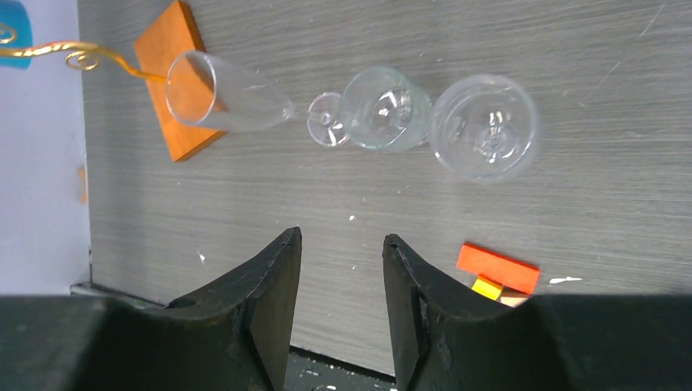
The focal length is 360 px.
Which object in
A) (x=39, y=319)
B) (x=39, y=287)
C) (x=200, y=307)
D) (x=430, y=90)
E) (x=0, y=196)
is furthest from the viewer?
(x=39, y=287)

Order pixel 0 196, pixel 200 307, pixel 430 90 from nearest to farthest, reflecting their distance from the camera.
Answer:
pixel 200 307, pixel 430 90, pixel 0 196

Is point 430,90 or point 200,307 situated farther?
point 430,90

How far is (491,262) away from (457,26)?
0.245 meters

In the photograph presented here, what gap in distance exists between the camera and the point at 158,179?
0.599 meters

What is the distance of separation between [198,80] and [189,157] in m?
0.326

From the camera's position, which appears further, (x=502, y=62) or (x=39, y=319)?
(x=502, y=62)

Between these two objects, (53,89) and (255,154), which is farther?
(53,89)

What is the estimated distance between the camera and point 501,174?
35.1 centimetres

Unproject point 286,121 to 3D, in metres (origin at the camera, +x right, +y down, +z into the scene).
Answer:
(-0.079, -0.098, 0.471)

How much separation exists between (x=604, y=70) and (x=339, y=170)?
0.284 meters

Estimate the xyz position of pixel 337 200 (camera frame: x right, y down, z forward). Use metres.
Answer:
(-0.010, 0.007, 0.445)

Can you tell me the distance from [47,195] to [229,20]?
1.783 ft

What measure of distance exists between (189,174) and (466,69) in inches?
17.10

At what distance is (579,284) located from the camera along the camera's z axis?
334 millimetres

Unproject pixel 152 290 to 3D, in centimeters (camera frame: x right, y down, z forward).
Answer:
(-34.6, 17.1, 63.1)

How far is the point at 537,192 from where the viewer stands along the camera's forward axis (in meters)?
0.344

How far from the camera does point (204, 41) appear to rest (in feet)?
1.726

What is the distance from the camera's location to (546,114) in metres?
0.336

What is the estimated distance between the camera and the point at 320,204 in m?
0.457

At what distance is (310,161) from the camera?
1.506 feet

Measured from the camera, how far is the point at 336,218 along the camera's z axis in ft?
1.470

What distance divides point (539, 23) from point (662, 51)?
101 millimetres
